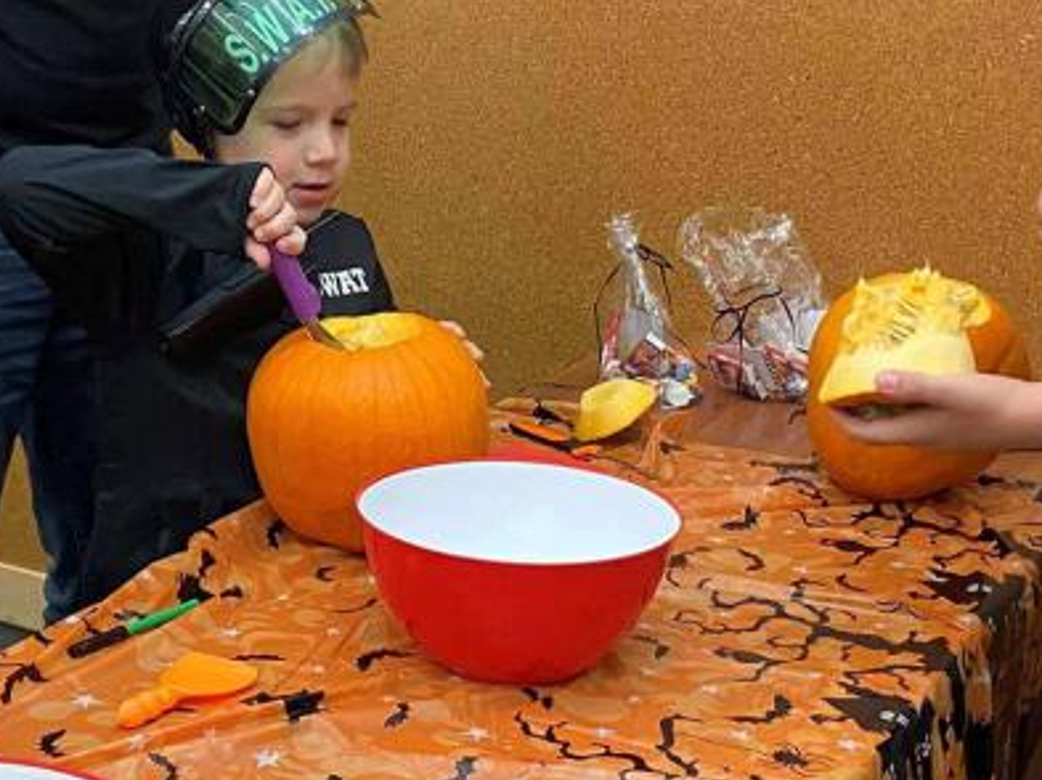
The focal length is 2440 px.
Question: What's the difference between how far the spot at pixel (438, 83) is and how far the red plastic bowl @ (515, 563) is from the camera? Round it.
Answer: 1.6 meters.

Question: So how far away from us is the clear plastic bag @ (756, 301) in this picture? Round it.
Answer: 2.7 meters.

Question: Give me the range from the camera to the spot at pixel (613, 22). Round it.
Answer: 3.2 meters.

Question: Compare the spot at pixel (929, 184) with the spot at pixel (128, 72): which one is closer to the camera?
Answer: The spot at pixel (128, 72).

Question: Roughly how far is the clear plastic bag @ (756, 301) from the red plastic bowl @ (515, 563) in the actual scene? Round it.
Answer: 1.0 meters.

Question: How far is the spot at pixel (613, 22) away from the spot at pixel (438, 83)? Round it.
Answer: 0.3 meters.

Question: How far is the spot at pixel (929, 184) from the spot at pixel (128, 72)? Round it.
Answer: 1.1 meters.

